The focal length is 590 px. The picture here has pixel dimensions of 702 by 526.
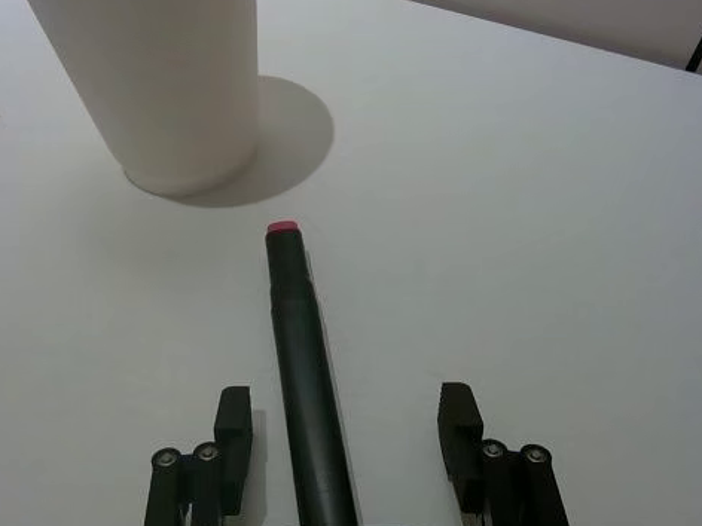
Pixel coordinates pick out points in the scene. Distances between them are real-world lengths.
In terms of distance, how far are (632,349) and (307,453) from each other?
0.115m

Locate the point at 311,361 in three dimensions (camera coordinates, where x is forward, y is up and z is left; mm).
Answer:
(181, -31, 12)

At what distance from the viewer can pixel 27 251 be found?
0.222m

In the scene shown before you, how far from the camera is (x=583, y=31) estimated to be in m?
0.316

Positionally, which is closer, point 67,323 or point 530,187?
point 67,323

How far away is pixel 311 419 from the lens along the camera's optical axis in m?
0.169

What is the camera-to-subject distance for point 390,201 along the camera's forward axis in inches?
9.49

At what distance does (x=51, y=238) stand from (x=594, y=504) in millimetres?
214

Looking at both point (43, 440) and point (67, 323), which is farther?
point (67, 323)

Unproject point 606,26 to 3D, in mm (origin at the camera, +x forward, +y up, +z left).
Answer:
(309, 120, -129)

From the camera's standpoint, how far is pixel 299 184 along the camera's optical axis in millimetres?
247

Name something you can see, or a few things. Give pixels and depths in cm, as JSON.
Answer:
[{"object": "white paper cup", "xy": [149, 48], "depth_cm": 18.2}]

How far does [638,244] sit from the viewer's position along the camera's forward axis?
0.228m

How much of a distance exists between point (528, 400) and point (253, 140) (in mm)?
149

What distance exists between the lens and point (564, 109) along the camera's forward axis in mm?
278

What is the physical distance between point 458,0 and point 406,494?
0.914 ft

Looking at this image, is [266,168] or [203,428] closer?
[203,428]

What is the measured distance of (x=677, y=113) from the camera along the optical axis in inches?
10.88
